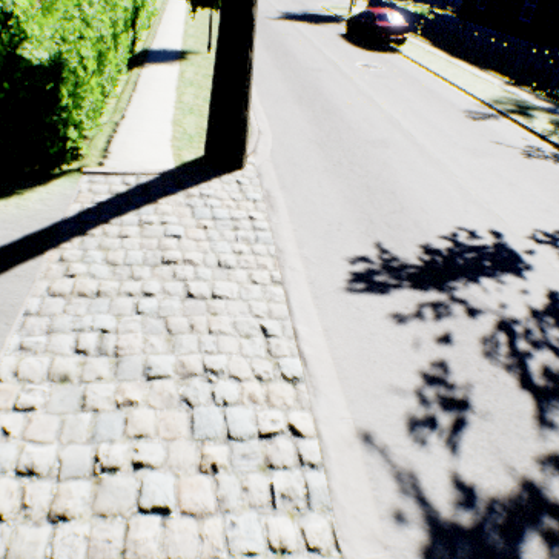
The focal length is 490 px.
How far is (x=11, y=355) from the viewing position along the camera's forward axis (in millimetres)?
5065

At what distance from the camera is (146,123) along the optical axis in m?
11.1

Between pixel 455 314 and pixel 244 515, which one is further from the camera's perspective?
pixel 455 314

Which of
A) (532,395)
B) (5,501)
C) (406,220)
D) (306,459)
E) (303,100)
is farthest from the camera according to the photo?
(303,100)

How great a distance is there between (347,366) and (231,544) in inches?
96.3

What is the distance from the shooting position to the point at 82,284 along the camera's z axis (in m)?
6.15

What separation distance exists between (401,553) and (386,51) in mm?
25548

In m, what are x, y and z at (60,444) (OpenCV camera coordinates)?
(-1.96, 1.46, 4.32)

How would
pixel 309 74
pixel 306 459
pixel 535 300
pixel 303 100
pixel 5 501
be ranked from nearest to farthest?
pixel 5 501 < pixel 306 459 < pixel 535 300 < pixel 303 100 < pixel 309 74

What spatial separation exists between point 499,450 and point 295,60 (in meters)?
18.4

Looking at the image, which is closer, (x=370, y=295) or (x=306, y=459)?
(x=306, y=459)

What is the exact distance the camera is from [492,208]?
10.2 metres

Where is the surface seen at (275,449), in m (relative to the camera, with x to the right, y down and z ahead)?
(-0.05, 1.57, 4.67)

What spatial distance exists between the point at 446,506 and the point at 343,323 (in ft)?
7.95

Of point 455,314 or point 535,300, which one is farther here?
point 535,300

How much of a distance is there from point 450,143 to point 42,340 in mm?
11749

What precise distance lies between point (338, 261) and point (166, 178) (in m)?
3.68

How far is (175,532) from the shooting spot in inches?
153

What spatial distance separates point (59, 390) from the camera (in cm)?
478

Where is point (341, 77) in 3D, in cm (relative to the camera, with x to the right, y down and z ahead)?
(232, -770, 1850)

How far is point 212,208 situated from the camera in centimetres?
833

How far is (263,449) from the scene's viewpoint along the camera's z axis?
4641 millimetres

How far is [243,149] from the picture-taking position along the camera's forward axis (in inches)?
381
